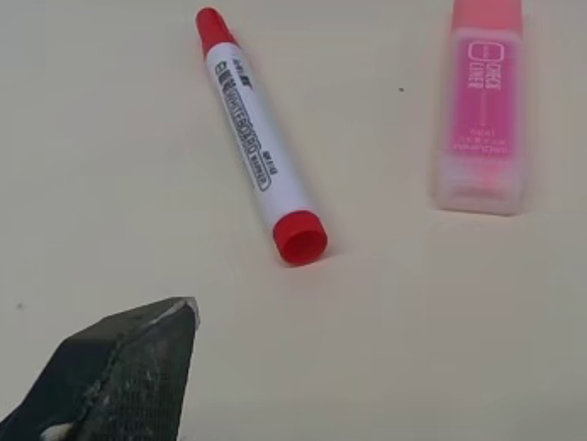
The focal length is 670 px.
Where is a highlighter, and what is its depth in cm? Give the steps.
Position in the image: (482, 148)
Edge pixels: (449, 92), (523, 98)
Span in pixels = sqrt((523 - 449)**2 + (98 - 92)**2) = 74 px
Physical span ~ 2.3 cm
Depth = focal length * physical span / span in pixels = 670 * 2.3 / 74 = 20.8 cm
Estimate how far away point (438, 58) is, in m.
0.250
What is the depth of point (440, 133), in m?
0.202
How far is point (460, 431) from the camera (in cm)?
14.2
